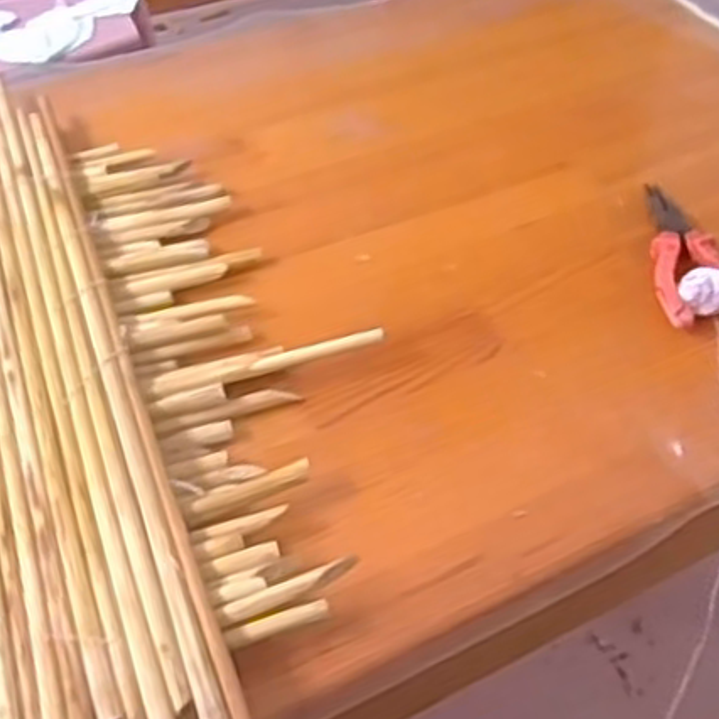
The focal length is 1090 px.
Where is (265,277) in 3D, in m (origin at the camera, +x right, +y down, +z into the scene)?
(-0.059, -0.053, 0.694)

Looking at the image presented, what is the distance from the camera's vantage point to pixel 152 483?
55.8cm

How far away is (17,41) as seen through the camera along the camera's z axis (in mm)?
1175

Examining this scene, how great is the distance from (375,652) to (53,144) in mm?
433

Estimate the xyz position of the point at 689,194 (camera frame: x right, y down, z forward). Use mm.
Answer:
(239, -119, 769)

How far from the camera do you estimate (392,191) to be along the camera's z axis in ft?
2.56

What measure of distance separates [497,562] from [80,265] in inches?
12.21

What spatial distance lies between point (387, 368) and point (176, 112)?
315mm

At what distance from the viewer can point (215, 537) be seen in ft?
1.79

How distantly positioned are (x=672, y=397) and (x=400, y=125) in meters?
0.33

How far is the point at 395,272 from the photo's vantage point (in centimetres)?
69.7

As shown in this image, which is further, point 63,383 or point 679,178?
point 679,178

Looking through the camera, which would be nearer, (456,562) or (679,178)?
(456,562)

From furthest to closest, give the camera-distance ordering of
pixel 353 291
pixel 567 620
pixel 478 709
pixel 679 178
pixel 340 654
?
1. pixel 478 709
2. pixel 679 178
3. pixel 353 291
4. pixel 567 620
5. pixel 340 654

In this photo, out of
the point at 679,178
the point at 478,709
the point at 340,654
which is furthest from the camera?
the point at 478,709

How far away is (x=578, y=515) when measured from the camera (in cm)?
57.4

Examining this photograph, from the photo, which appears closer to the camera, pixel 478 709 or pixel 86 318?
pixel 86 318

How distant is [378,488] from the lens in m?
0.59

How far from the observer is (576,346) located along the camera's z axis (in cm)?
65.8

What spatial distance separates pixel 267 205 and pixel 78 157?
13.7cm

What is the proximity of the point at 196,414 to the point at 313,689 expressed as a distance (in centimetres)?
16.5

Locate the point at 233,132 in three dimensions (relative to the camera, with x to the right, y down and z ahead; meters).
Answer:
(-0.095, -0.172, 0.821)

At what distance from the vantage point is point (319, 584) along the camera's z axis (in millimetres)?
524
